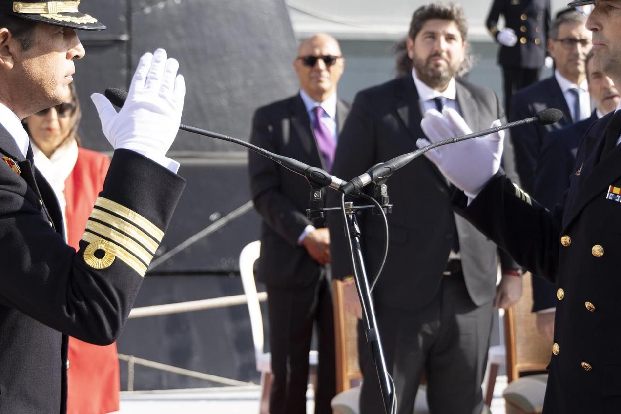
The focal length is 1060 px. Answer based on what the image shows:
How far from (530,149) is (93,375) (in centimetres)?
250

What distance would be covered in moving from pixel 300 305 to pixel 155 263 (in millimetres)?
1028

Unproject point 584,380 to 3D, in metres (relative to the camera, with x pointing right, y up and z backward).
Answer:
(0.55, -0.35, -2.14)

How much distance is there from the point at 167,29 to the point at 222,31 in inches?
11.6

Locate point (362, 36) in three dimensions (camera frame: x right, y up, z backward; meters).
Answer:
(0.64, 2.09, -12.97)

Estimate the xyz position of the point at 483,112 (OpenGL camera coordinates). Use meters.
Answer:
(0.70, 0.38, -4.28)

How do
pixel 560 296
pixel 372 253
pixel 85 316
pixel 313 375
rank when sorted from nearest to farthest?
pixel 85 316 < pixel 560 296 < pixel 372 253 < pixel 313 375

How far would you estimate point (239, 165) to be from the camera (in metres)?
5.83

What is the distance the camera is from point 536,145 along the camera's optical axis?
5191 mm

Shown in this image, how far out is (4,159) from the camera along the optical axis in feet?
5.80

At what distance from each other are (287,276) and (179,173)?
1.04 meters

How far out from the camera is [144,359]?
573cm

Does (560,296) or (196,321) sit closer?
(560,296)

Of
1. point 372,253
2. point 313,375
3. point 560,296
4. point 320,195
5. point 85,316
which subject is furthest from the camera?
point 313,375

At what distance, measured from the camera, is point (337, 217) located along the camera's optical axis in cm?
370

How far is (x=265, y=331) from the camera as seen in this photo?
628cm

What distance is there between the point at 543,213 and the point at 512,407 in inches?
84.8

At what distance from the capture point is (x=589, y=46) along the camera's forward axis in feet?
18.8

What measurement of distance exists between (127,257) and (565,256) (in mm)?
1022

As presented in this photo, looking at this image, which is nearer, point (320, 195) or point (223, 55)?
point (320, 195)

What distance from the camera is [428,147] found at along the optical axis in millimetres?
2012

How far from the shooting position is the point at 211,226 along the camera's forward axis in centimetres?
579

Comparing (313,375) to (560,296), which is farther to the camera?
(313,375)
